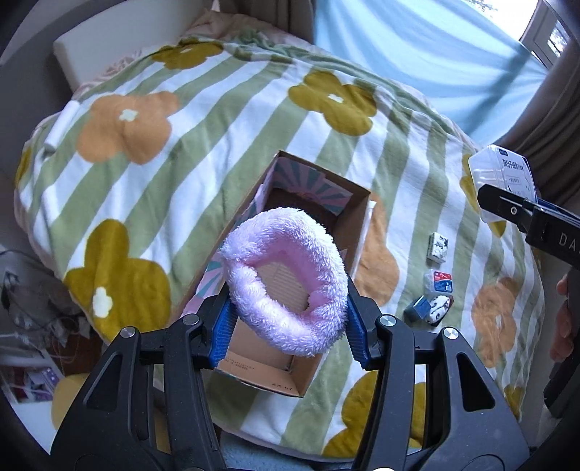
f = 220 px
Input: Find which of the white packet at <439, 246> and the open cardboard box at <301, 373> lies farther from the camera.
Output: white packet
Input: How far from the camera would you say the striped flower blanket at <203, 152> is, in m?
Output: 0.412
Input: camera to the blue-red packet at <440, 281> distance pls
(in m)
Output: 0.385
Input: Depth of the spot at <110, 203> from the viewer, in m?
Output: 0.323
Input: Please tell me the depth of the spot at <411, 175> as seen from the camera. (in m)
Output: 0.490
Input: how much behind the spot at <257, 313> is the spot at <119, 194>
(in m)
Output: 0.248
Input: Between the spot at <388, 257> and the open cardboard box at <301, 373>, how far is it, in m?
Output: 0.283
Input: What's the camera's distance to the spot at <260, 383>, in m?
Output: 0.197
